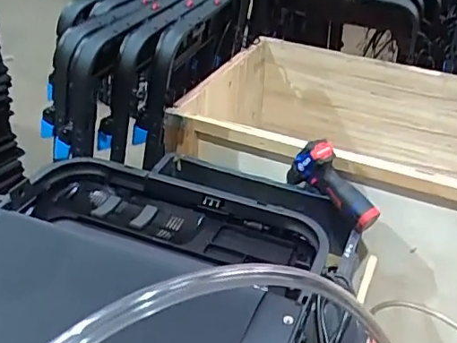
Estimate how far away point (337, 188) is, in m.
1.025
